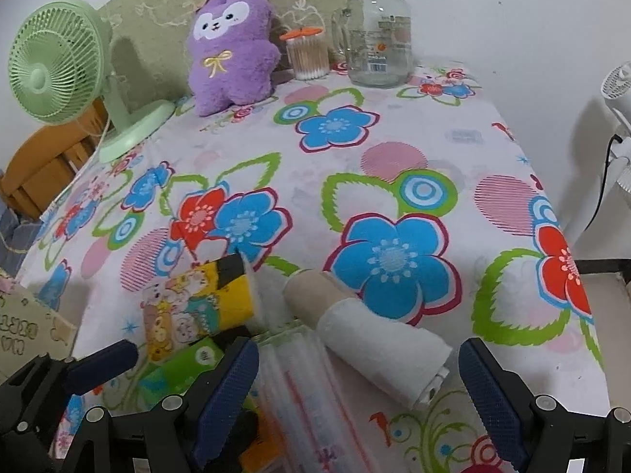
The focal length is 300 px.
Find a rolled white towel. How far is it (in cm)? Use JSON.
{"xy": [388, 341], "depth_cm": 12.8}
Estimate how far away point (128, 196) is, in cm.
26.4
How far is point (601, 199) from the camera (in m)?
0.40
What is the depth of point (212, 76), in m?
0.30
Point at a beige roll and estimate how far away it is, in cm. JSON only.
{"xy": [311, 294], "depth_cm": 14.8}
